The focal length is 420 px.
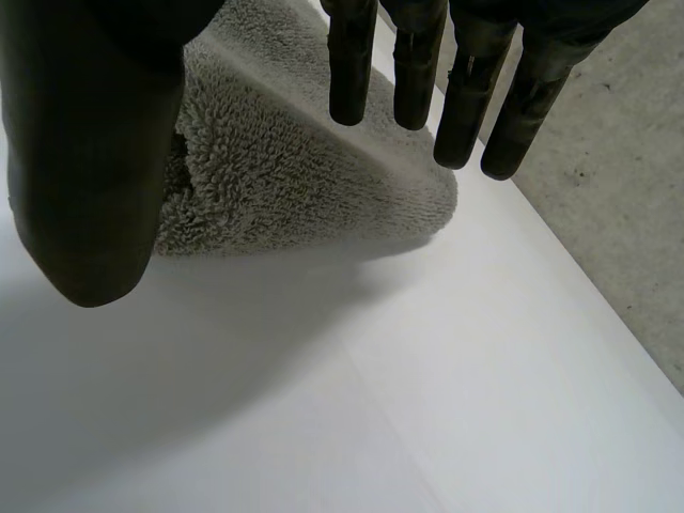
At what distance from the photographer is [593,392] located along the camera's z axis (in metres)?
0.34

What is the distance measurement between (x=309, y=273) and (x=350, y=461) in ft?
0.27

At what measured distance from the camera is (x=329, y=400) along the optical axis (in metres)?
0.16

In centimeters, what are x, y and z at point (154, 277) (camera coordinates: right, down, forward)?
(-6.3, 0.8, 14.5)

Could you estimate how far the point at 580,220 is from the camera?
1.955 ft

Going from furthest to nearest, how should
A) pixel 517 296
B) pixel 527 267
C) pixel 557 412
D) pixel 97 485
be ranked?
pixel 527 267
pixel 517 296
pixel 557 412
pixel 97 485

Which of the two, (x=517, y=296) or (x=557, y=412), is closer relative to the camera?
(x=557, y=412)

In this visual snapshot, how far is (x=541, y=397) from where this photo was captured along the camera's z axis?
0.885 ft

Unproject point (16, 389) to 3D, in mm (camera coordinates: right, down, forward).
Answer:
(-81, 34, 105)

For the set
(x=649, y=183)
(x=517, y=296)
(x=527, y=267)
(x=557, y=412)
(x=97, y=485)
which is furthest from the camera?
(x=649, y=183)

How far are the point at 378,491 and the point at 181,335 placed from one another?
0.292 feet

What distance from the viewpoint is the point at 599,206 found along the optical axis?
58.1 centimetres

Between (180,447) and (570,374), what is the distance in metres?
0.31

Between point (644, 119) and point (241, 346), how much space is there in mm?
614

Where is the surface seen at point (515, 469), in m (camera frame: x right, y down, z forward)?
(0.088, 0.108, 0.207)

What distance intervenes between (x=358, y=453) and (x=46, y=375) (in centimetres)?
10.4

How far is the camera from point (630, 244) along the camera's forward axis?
1.860 feet

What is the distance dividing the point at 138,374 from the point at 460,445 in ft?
0.47

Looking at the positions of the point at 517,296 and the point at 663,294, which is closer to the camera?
the point at 517,296

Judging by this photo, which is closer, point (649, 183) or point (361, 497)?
point (361, 497)

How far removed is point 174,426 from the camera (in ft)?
0.40

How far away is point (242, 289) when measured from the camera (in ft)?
0.54

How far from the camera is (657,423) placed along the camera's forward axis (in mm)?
410
